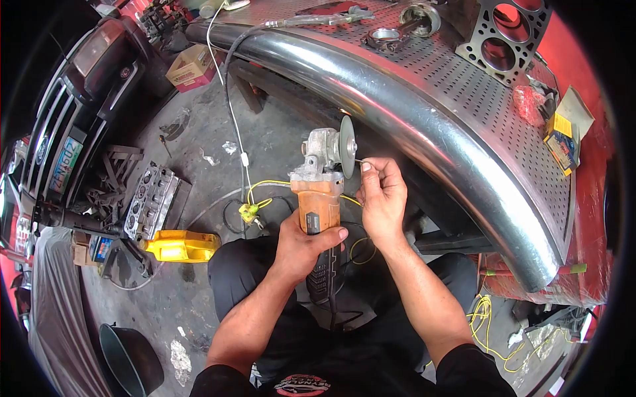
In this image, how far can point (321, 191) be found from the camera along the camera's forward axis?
0.829ft

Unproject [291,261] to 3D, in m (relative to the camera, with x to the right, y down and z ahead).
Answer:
(-0.027, 0.077, 0.272)

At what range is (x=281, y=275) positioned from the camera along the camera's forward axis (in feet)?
0.90

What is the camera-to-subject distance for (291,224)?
0.30 metres

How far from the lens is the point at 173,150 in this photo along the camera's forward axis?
3.483ft

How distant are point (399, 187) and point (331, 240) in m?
0.12

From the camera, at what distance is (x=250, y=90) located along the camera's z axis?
93.9cm

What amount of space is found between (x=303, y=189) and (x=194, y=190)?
0.92 m

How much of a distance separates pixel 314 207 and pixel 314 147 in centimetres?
7.8

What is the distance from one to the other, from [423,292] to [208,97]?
148.1 cm

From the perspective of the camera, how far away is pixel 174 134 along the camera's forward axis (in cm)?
106.4

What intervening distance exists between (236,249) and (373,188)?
266 mm

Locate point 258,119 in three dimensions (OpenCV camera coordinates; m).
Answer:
(-0.271, -0.441, 0.963)

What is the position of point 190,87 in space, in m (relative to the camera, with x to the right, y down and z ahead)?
(-0.917, -0.895, 1.152)

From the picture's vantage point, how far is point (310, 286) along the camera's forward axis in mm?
325

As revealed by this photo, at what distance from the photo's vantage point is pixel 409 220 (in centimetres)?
71.1

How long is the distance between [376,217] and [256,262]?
0.726 ft

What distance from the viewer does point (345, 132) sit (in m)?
0.24
